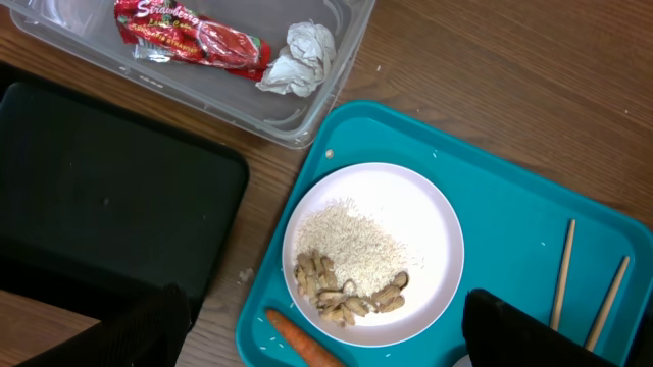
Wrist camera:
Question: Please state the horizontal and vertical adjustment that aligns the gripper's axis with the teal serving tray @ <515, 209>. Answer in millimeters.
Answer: 210 millimeters to the right, 115 millimeters down

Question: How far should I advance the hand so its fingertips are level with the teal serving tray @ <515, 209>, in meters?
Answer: about 0.248 meters

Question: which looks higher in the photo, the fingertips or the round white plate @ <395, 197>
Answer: the round white plate @ <395, 197>

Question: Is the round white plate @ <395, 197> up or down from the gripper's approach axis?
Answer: down

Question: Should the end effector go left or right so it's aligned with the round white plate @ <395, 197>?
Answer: right

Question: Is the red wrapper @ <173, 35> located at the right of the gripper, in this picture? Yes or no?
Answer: no

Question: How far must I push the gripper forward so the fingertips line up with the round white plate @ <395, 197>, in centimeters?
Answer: about 23.8 centimeters

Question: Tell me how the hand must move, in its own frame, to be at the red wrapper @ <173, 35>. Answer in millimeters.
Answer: 142 millimeters to the left, 63 millimeters up, 264 millimeters forward

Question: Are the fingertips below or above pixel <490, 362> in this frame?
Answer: above

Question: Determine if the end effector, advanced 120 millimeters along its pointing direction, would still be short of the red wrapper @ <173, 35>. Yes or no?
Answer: yes

